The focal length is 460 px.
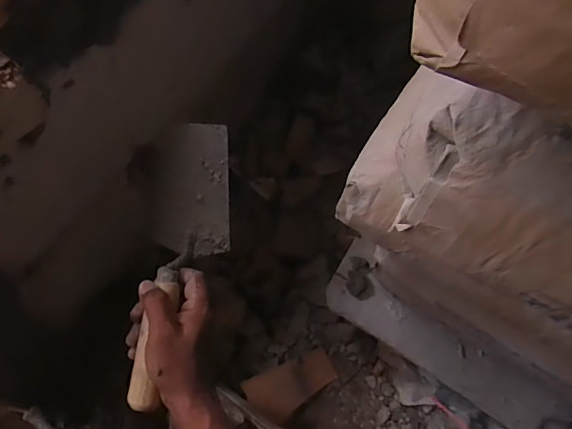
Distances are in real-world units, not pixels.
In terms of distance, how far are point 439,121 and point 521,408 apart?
1.938 feet

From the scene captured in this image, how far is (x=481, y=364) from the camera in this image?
652 millimetres

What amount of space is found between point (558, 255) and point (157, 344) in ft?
1.12

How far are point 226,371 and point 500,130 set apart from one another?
587 millimetres

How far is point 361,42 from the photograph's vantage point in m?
0.86

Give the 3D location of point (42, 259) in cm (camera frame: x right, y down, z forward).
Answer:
(-31.7, 5.8, 59.6)

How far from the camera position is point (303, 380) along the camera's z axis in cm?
70.3

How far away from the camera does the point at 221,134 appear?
47.5 centimetres

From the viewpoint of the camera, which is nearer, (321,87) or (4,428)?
(4,428)

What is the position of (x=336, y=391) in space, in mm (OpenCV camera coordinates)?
(77, 271, 703)

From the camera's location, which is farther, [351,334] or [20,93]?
[351,334]

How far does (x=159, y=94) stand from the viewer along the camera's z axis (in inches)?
25.47

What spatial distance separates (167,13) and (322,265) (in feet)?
1.45

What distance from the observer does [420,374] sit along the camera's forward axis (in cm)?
68.3

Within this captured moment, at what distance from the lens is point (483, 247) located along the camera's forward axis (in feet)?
0.79

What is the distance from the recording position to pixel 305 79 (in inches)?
35.30

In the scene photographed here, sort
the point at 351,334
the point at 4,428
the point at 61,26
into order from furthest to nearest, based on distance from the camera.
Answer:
the point at 351,334
the point at 4,428
the point at 61,26

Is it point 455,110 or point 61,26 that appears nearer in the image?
point 455,110

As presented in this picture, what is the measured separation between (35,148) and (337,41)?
592mm

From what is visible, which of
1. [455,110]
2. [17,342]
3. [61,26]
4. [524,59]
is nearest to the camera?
[524,59]

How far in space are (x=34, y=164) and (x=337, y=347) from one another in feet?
1.65

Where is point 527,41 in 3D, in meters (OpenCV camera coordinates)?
(0.073, -0.052, 0.139)

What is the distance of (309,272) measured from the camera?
0.77 metres
